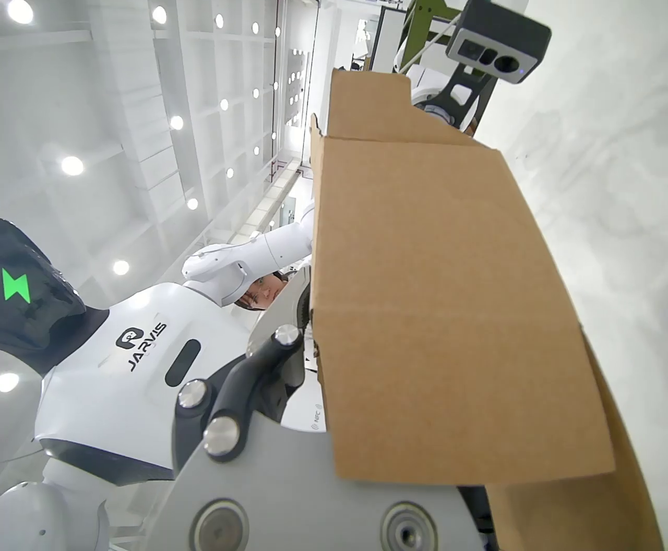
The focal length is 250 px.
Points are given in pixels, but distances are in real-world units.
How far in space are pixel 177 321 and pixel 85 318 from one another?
209 millimetres

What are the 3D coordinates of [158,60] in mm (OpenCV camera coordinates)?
(-2471, -2891, 3369)

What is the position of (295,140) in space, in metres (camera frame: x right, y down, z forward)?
(-0.840, -2.975, 6.092)

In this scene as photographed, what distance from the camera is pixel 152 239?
12.540ft

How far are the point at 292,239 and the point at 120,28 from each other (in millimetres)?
4228

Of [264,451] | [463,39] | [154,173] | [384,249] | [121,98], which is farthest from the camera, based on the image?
[154,173]

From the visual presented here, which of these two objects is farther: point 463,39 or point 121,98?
point 121,98

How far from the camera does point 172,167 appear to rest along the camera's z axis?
3.861 meters

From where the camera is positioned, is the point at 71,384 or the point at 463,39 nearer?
the point at 463,39

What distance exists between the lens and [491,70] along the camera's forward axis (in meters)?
0.184

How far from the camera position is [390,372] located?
0.192 feet

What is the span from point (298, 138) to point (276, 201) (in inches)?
64.36

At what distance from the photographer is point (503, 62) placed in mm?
173

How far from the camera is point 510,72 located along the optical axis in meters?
0.177

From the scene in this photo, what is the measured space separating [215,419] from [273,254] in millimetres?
508

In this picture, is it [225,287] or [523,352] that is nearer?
[523,352]

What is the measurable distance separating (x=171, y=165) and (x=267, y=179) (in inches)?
108.86

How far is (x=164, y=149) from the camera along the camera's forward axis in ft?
11.986

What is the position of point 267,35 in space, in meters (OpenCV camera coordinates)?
(-1.290, -4.718, 4.976)

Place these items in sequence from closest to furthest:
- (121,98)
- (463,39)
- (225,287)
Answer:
(463,39)
(225,287)
(121,98)

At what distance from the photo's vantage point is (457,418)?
0.179ft

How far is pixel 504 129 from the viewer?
41.2 centimetres

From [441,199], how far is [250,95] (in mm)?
6243
